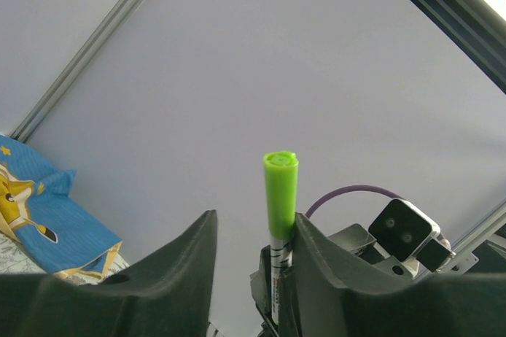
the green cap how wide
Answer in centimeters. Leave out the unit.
1.1
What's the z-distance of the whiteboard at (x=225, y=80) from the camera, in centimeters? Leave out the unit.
79.3
